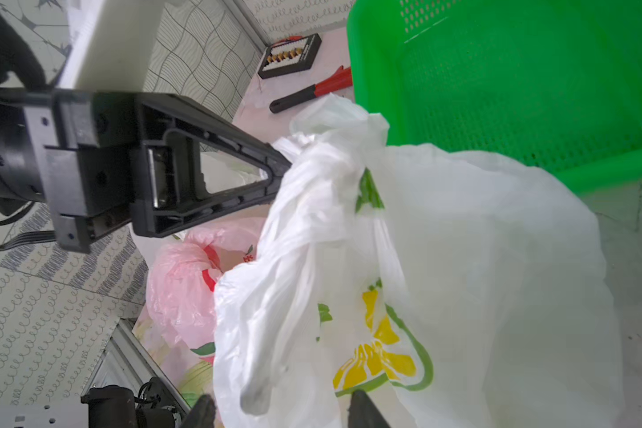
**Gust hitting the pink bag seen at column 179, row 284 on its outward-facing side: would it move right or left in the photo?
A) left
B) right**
B

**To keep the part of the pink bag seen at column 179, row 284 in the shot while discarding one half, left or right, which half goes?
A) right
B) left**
A

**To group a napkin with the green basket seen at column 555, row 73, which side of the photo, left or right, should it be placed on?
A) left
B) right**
B

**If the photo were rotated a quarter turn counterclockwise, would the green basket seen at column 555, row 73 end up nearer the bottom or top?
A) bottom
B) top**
B

